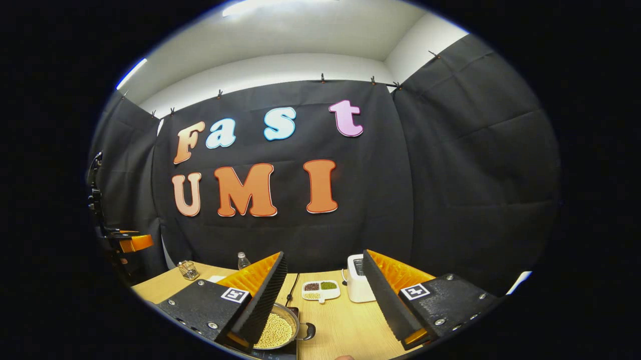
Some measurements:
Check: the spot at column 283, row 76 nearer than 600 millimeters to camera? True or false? false
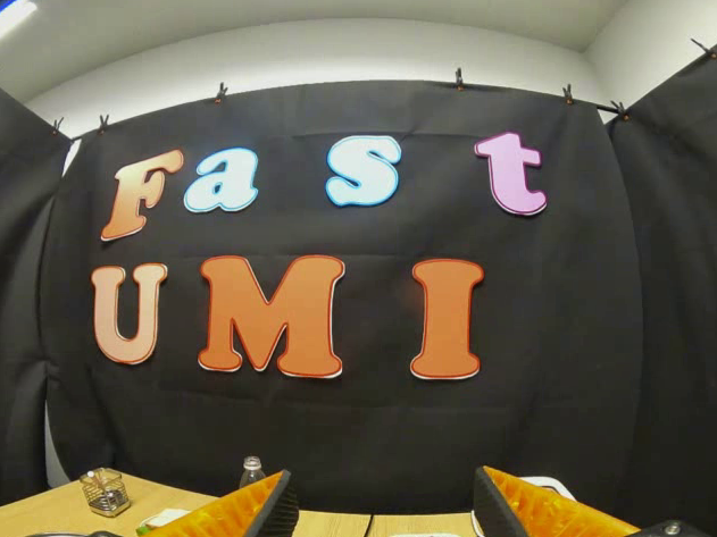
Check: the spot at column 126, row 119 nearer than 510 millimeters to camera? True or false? false
